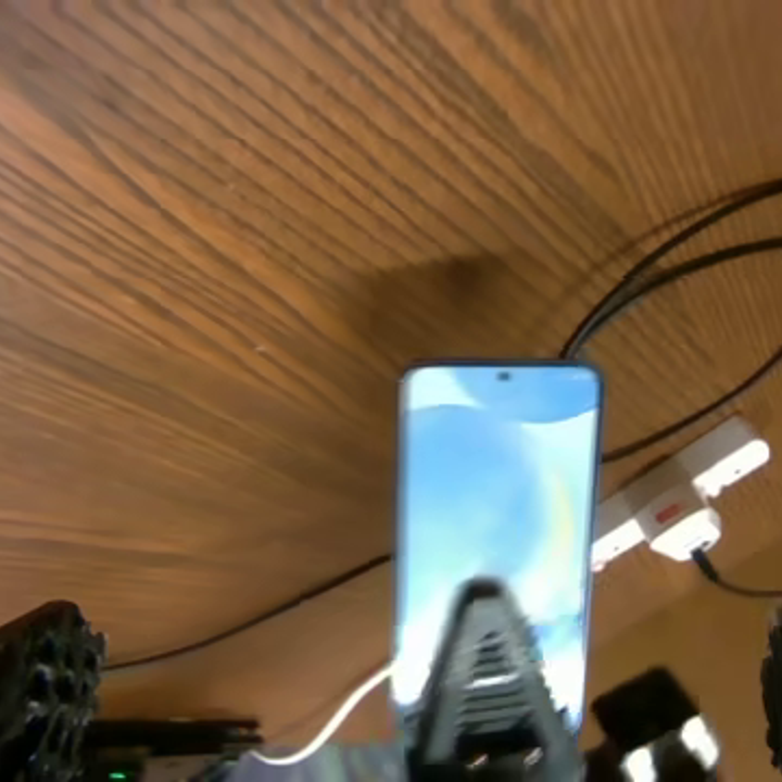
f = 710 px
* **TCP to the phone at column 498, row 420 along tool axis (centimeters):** 15.4
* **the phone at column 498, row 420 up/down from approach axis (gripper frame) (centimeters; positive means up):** -4.9
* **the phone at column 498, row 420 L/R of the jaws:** right
